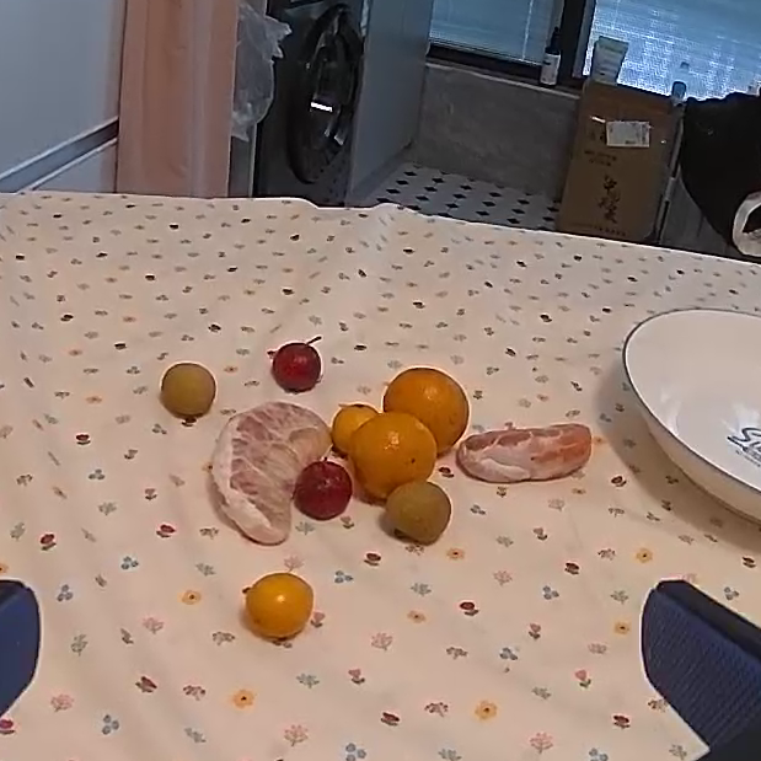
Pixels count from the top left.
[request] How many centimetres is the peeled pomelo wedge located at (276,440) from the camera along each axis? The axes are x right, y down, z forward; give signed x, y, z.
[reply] (-3.2, 3.1, 42.0)
